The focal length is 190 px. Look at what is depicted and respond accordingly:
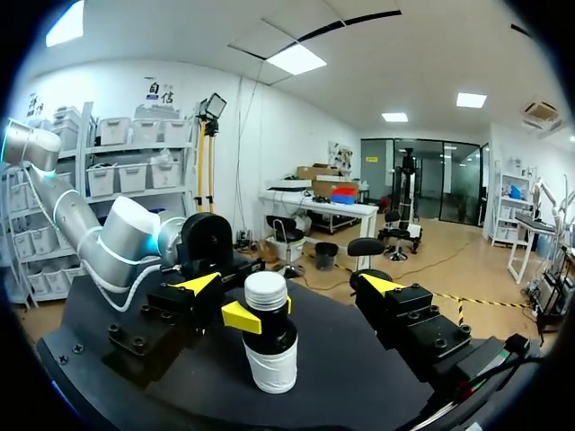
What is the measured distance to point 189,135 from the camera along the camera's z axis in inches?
60.59

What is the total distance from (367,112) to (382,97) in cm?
86.7

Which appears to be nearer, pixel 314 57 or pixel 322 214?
pixel 314 57

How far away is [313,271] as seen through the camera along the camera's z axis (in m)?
2.02

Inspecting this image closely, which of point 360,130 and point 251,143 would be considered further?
point 360,130

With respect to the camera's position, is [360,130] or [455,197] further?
[360,130]

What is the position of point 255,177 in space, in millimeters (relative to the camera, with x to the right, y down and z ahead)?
(-546, -572, 2710)

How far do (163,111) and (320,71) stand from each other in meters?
2.16

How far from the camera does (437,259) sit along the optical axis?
6.614 feet

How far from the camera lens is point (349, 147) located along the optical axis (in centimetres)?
459.5

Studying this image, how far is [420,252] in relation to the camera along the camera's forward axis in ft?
7.50

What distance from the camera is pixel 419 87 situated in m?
1.91

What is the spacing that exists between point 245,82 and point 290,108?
987 mm

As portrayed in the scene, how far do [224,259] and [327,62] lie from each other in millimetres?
2701

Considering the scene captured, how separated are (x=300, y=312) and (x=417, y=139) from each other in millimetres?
5317

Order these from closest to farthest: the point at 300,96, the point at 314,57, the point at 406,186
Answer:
the point at 314,57 → the point at 406,186 → the point at 300,96

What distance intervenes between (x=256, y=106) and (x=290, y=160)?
1.10 metres

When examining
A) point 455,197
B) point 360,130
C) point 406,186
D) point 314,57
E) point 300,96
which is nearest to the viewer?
point 314,57

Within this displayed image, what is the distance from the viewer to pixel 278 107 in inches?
109.58

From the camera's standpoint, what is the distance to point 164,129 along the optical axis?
4.422 feet

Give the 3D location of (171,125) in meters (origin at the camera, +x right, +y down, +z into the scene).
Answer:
(-1.155, -0.865, 1.375)

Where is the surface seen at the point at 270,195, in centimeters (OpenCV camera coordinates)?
(-28.0, -26.9, 241.2)

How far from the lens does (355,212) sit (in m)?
1.71
